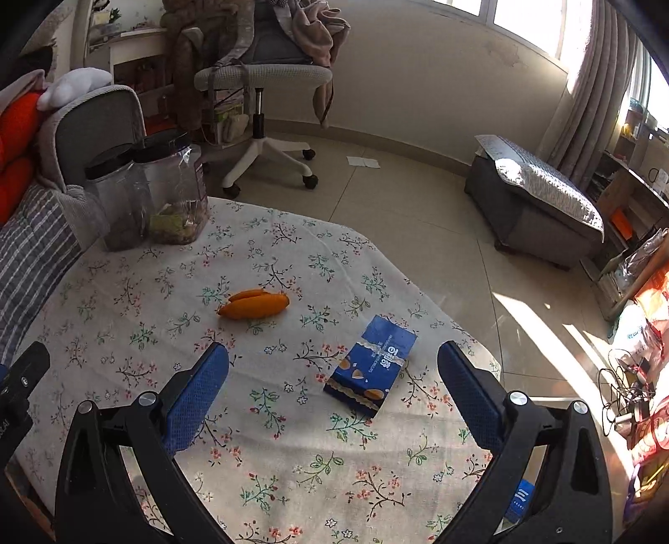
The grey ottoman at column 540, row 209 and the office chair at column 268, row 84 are one hundred seven centimetres apart.
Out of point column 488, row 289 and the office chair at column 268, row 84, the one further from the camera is point column 488, row 289.
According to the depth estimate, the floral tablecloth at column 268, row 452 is eighteen centimetres from the camera.
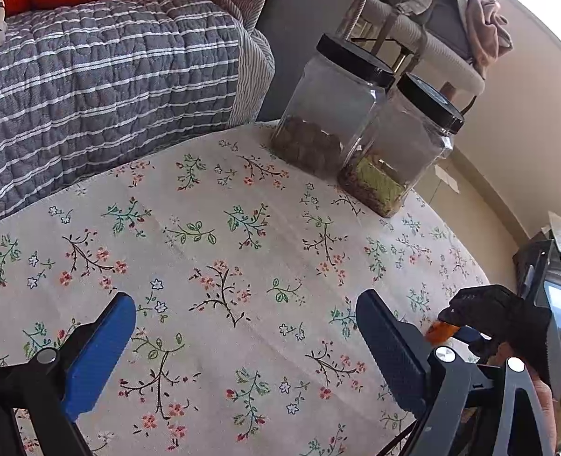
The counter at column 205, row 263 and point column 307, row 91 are twenty-one centimetres apart.
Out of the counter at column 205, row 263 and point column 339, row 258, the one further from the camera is point column 339, row 258.
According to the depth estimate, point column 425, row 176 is one hundred fifteen centimetres from the camera.
